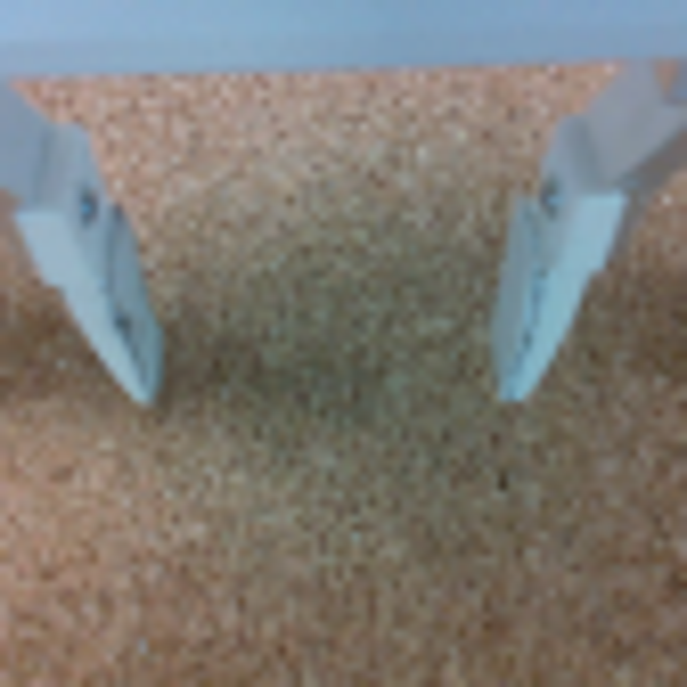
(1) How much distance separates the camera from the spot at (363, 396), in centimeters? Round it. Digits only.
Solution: 20
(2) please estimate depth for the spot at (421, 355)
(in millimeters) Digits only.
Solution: 211
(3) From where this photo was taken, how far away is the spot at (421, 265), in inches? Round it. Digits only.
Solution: 9
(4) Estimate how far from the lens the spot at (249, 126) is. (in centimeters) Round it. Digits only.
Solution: 24
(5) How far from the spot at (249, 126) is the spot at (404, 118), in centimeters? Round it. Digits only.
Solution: 5
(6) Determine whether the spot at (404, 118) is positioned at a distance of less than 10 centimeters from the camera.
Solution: nope
